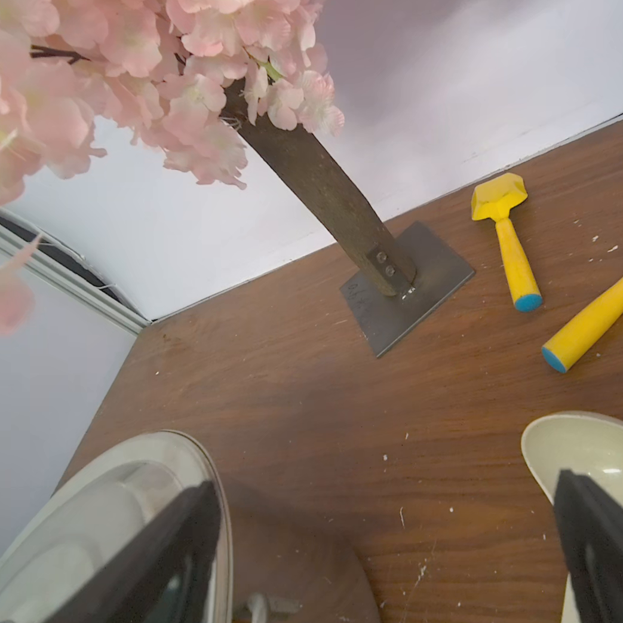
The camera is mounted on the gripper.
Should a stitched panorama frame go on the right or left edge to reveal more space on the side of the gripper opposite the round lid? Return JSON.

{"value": "right"}

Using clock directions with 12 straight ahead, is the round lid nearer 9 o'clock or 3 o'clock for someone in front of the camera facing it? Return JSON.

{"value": "3 o'clock"}

